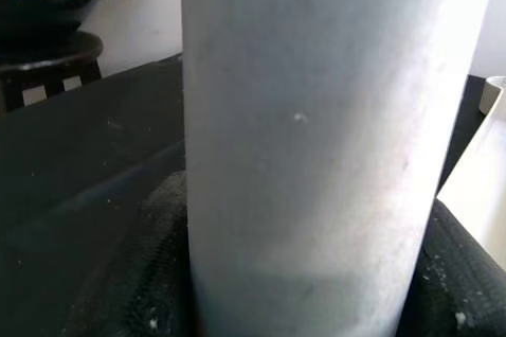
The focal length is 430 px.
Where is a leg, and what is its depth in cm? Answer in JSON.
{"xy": [328, 100], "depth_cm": 5.0}
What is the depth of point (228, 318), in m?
0.062
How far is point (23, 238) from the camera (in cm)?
24.9
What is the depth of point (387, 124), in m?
0.052
